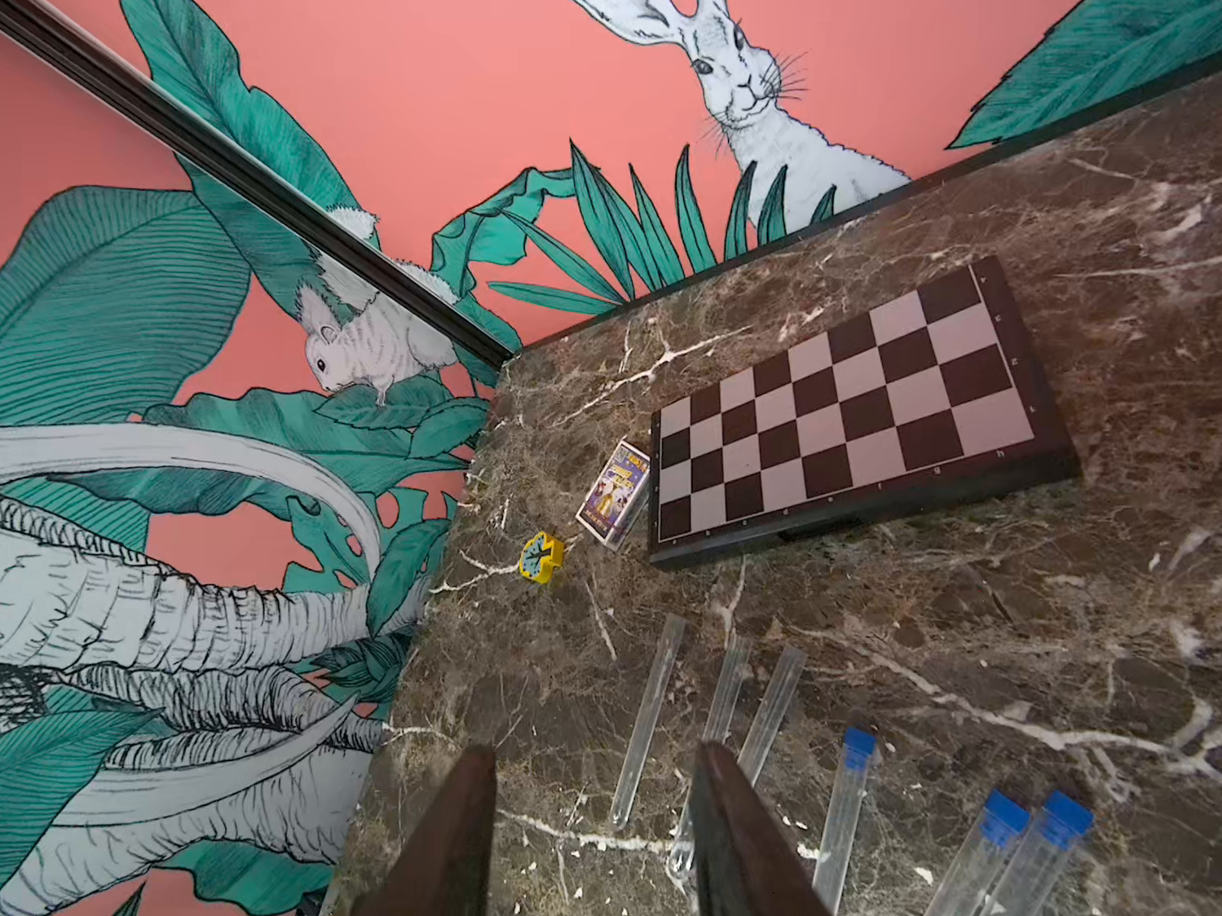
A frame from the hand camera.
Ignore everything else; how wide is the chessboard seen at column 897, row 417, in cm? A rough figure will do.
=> 14 cm
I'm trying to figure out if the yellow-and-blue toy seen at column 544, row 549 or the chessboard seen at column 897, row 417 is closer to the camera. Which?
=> The chessboard
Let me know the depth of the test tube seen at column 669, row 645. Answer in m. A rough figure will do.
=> 0.44 m
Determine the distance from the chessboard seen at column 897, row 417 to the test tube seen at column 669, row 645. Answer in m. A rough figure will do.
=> 0.23 m
